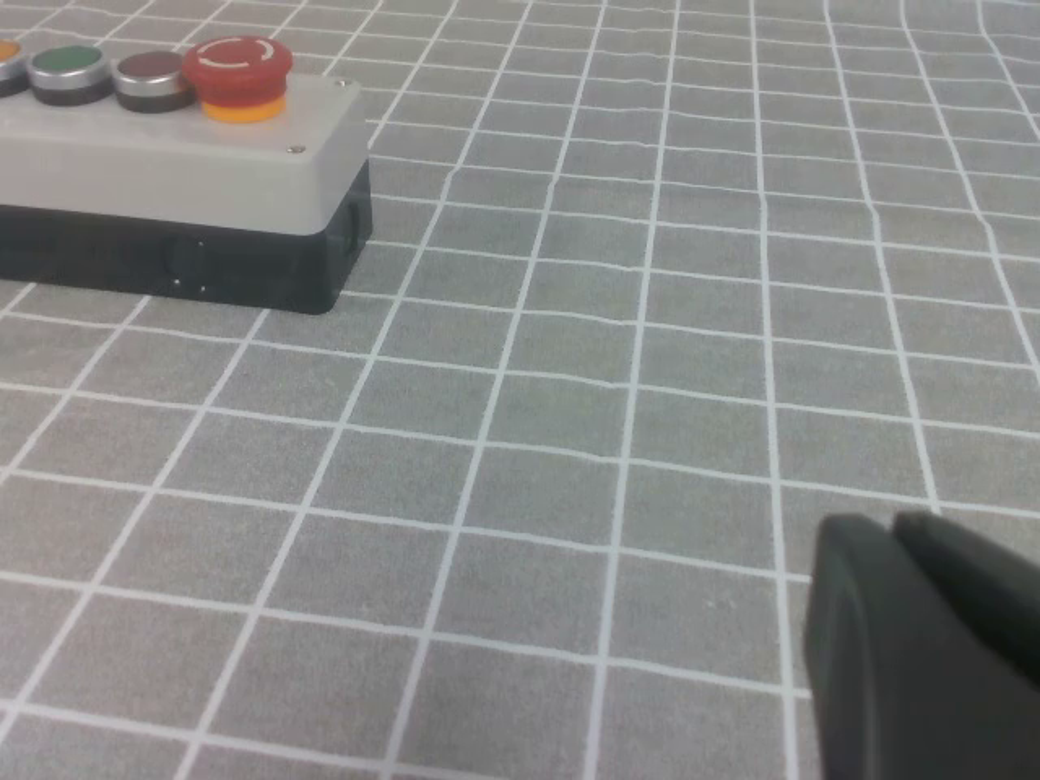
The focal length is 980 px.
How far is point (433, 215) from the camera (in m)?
0.443
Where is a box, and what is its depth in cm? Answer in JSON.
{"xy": [181, 181], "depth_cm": 35.4}
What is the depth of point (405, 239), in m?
0.426
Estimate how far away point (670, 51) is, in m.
0.594
